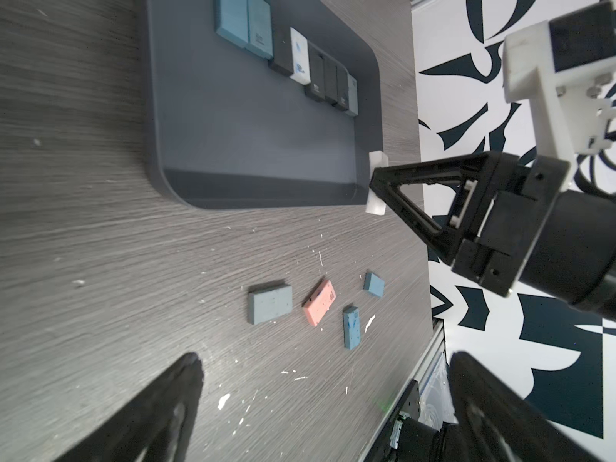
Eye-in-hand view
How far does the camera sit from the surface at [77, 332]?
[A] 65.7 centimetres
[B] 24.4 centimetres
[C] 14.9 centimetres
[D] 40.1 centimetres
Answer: [C] 14.9 centimetres
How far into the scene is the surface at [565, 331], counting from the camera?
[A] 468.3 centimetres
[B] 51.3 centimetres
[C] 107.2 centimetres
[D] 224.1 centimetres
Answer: [B] 51.3 centimetres
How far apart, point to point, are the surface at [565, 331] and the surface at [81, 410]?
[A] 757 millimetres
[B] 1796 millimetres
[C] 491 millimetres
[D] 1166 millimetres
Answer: [A] 757 millimetres
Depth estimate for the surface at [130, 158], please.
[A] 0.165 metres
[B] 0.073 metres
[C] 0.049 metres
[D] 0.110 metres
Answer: [A] 0.165 metres
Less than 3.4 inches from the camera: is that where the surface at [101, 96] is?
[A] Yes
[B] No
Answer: [B] No
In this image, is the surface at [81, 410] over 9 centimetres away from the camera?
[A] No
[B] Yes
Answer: [B] Yes
